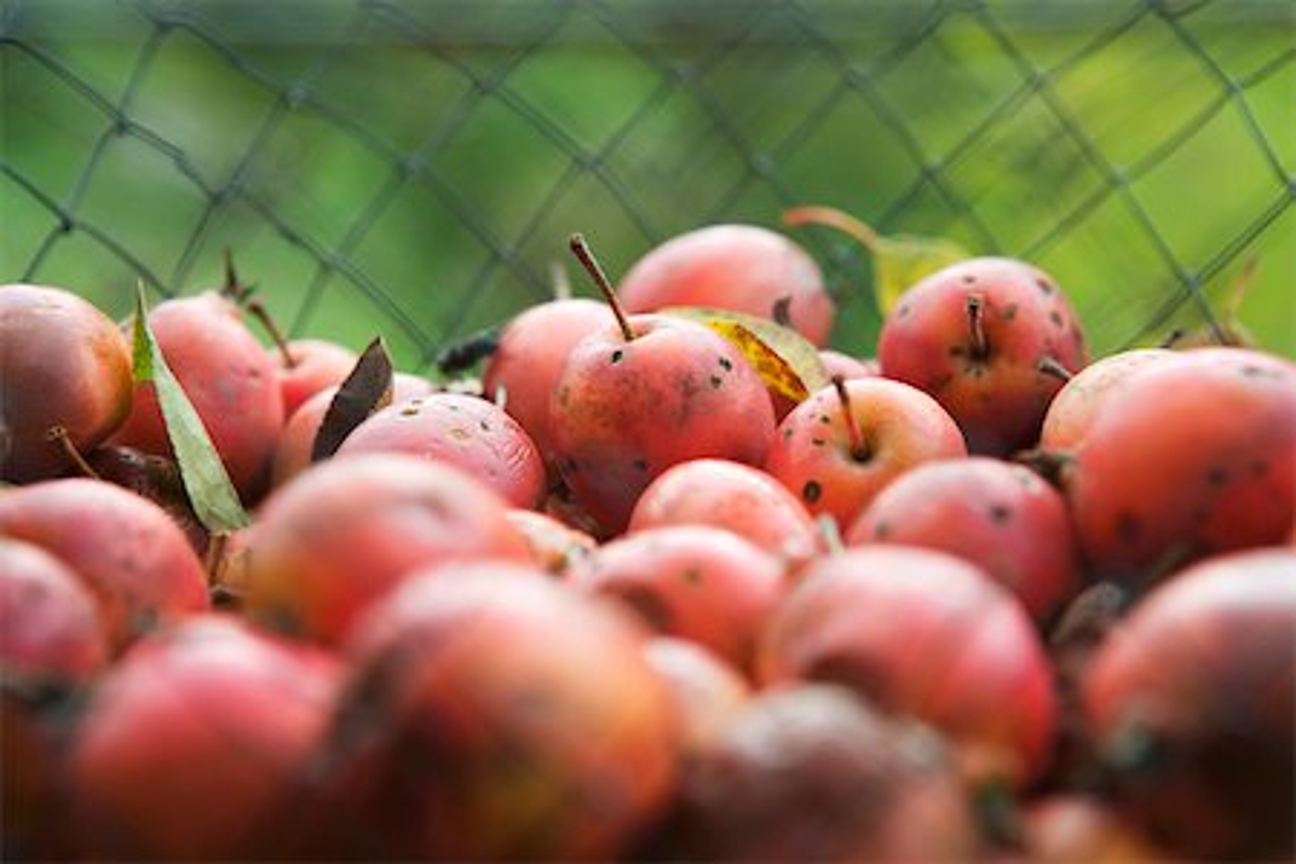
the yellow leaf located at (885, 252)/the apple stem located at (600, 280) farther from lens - the yellow leaf
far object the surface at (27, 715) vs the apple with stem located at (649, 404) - the apple with stem located at (649, 404)
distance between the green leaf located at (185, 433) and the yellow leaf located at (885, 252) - 21.7 centimetres
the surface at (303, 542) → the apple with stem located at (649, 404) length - 13.3 centimetres
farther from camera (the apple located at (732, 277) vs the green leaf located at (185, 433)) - the apple
